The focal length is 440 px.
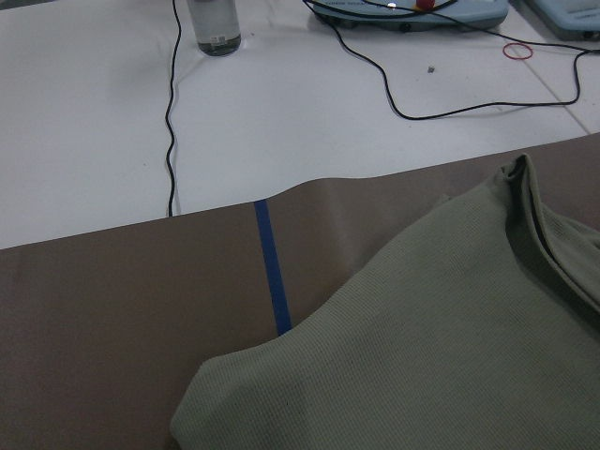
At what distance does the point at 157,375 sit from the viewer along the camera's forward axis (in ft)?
0.92

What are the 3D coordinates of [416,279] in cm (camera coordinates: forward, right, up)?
(30.8, 8.2, -3.7)

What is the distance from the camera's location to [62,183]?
53.4cm

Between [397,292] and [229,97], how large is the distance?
1.395 feet

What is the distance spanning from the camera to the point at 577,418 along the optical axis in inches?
9.77

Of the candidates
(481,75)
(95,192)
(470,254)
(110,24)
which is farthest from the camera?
(110,24)

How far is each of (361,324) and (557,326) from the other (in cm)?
12.6

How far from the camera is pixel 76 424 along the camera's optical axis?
265 mm

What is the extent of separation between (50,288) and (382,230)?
25.4cm

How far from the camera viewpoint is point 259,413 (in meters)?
0.26

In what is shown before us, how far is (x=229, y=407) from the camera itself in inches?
10.38

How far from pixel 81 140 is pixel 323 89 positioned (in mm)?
337

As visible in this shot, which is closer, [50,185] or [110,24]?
[50,185]

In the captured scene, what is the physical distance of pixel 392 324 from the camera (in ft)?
0.95

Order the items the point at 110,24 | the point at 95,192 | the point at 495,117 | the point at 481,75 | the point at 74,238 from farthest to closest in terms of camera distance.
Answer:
the point at 110,24 → the point at 481,75 → the point at 495,117 → the point at 95,192 → the point at 74,238

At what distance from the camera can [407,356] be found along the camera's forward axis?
0.905 feet

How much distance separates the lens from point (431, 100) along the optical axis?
58.7 cm

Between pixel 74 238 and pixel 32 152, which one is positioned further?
pixel 32 152

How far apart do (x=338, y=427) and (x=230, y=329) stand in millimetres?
94

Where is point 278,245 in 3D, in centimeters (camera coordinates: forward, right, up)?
(33.3, -1.6, -1.3)

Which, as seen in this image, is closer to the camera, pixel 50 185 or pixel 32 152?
pixel 50 185

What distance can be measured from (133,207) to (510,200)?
39.1 centimetres

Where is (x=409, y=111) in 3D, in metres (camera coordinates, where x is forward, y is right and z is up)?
(0.578, 0.144, 0.154)
